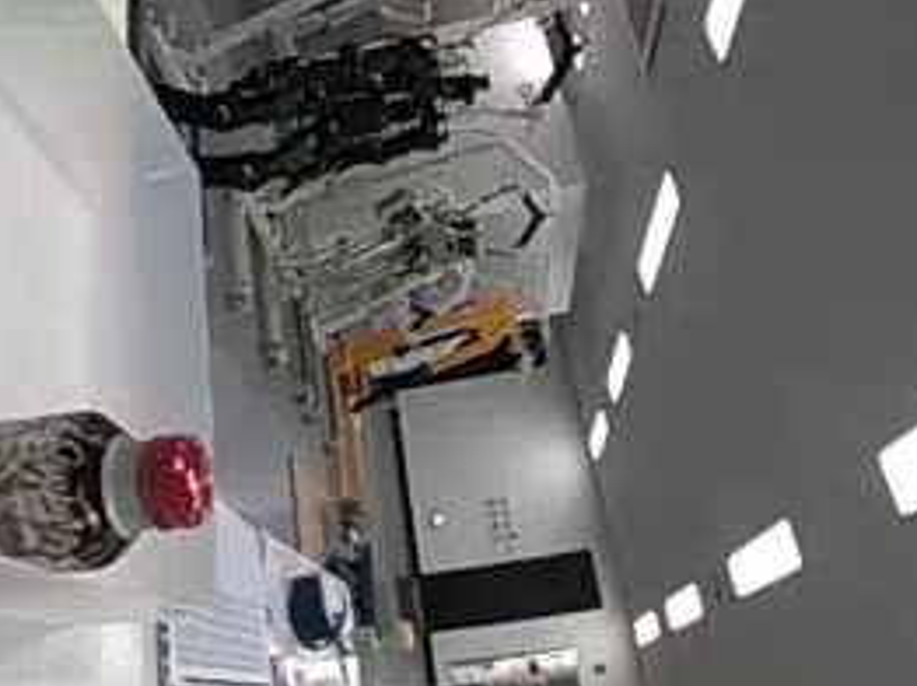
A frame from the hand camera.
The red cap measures 29 mm across.
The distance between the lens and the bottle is 283 mm.
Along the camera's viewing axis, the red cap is 293 mm out.
